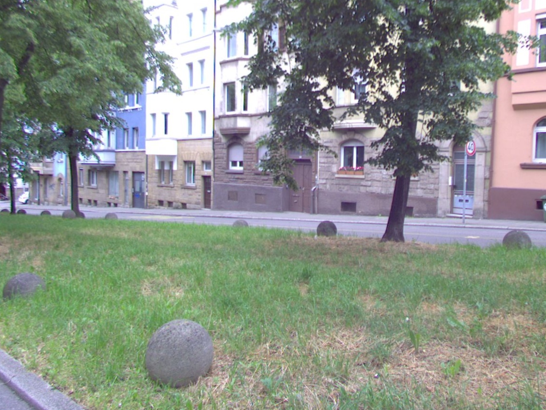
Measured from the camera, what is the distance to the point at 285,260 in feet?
24.4

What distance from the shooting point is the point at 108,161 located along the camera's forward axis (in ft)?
133

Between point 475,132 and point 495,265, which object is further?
point 475,132

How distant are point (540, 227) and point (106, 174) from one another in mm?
36115

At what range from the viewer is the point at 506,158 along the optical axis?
16.9 metres

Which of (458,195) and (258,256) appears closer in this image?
(258,256)

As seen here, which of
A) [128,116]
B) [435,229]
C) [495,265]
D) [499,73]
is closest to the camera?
[495,265]

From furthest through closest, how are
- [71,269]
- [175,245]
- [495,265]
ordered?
1. [175,245]
2. [71,269]
3. [495,265]

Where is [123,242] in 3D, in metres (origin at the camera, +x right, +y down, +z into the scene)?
(-3.15, 0.76, 10.55)

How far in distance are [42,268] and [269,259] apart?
404 cm

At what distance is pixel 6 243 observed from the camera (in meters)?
12.2

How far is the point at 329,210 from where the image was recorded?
23.3 metres

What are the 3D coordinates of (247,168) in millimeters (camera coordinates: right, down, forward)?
(-1463, -2096, 28023)

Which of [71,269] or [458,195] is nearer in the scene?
[71,269]

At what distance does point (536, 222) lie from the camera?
15419 mm

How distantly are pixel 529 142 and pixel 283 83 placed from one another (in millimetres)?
11666

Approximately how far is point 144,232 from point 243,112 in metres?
16.2

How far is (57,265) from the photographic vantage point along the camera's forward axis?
8.06 metres

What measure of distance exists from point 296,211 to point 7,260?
1751 centimetres

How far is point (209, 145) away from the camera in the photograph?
101 feet

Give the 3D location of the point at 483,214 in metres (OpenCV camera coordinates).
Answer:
(8.03, 0.36, 17.57)

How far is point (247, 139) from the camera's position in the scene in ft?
91.8

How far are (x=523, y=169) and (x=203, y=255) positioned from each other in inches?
522
